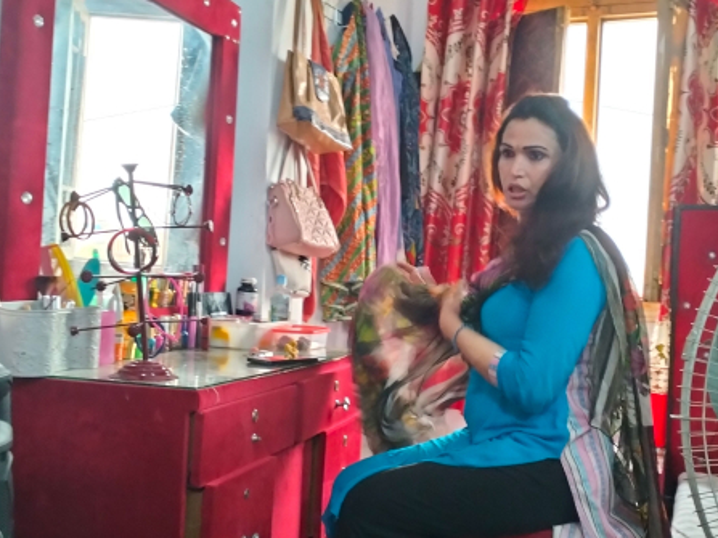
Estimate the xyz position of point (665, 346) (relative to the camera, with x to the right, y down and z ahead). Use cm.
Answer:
(93, 23, 252)

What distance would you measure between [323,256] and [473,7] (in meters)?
1.16

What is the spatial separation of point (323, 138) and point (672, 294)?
1165 mm

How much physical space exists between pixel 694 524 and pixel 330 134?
1.42 metres

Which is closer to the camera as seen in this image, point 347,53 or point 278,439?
point 278,439

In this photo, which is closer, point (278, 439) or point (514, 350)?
point (514, 350)

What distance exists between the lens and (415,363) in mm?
1518

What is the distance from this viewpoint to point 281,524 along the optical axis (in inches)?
70.3

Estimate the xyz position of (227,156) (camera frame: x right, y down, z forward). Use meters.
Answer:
(-0.33, -0.29, 2.18)

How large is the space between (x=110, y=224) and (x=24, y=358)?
16.6 inches

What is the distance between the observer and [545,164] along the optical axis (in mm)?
1434

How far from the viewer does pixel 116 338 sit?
171cm

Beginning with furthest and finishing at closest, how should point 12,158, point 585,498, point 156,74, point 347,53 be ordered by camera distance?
1. point 347,53
2. point 156,74
3. point 12,158
4. point 585,498

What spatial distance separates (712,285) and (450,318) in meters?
0.67

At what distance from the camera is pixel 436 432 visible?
1539 millimetres

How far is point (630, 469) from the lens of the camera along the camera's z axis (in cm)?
131

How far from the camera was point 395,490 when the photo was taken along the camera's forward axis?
1226mm

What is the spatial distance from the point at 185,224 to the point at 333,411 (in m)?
0.58

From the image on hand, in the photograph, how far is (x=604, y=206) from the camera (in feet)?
4.73

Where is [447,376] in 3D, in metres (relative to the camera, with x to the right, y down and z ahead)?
(0.16, 0.19, 1.51)

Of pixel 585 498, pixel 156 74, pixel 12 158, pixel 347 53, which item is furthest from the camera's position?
pixel 347 53

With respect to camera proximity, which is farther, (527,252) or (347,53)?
(347,53)

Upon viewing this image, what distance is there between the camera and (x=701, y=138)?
2465mm
